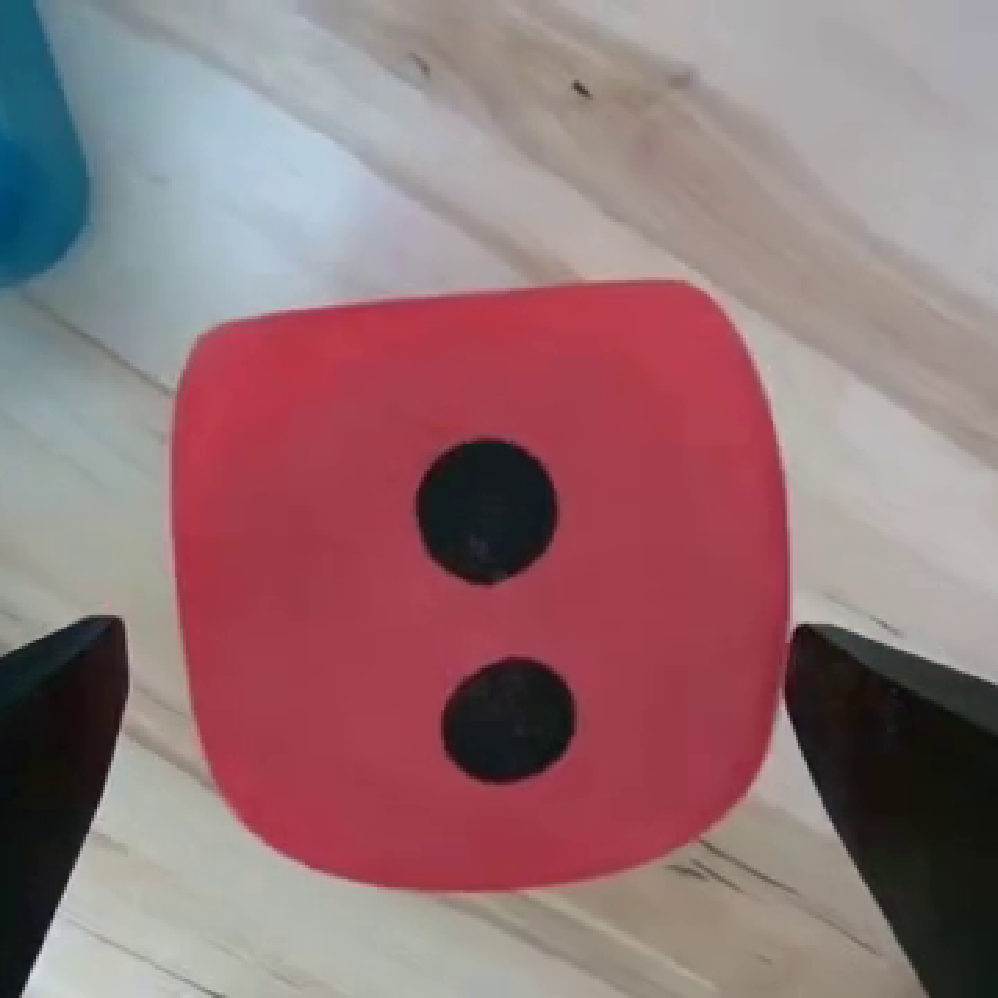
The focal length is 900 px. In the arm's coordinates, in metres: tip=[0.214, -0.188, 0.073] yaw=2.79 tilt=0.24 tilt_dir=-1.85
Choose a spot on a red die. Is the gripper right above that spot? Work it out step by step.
Red die: pixel (497, 461)
Going straight down, the gripper lands at: (434, 543)
Error right in the image ≈ 0.004 m
Error up in the image ≈ 0.024 m
Image right, in the arm's axes = (cos(yaw), sin(yaw)) = (cos(2.79), sin(2.79)) = (-0.939, 0.344)
Image up, in the arm's axes = (-sin(yaw), cos(yaw)) = (-0.344, -0.939)
Move = error right × image right + error up × image up = 0.004 × (-0.939, 0.344) + 0.024 × (-0.344, -0.939) = (-0.012, -0.021) m
New position = tip + move = (0.214, -0.188) + (-0.012, -0.021) = (0.202, -0.209) m
Distance to move = √((-0.012)² + (-0.021)²) = 0.024 m
Lined up (within 0.02 m)? 0.024 ≥ 0.02, so no
